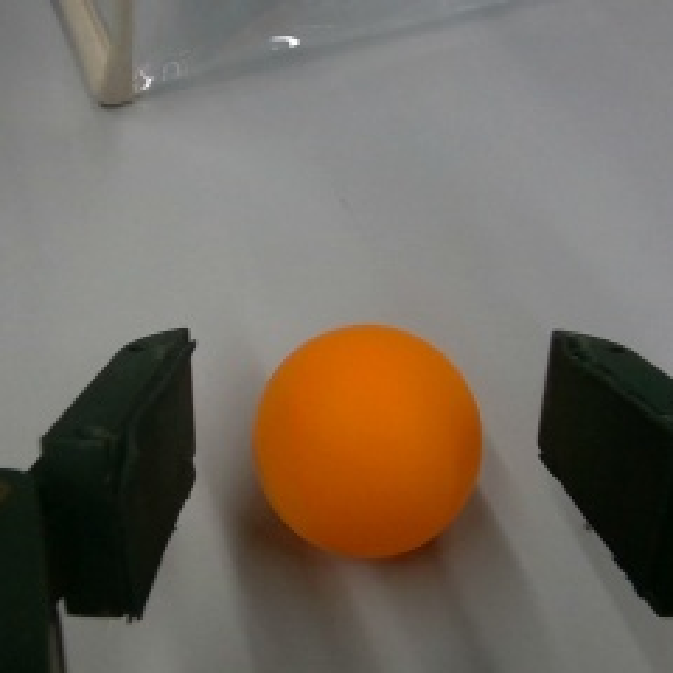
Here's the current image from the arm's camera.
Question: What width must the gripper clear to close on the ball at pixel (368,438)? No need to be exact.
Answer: Around 4 cm, I'd say.

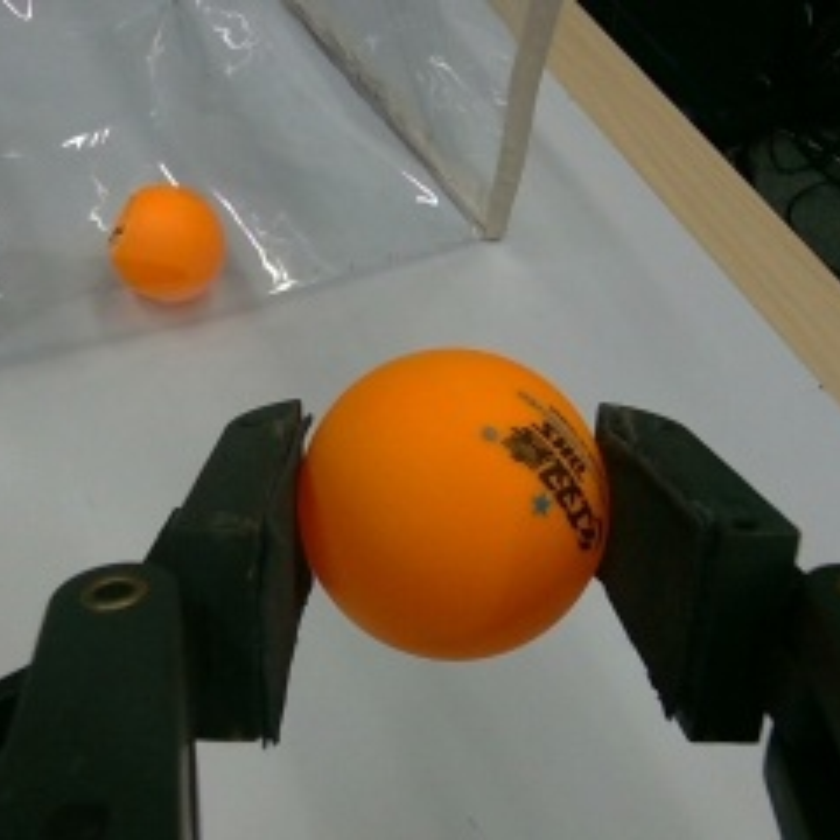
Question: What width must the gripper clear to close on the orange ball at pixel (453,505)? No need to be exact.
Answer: Around 4 cm, I'd say.

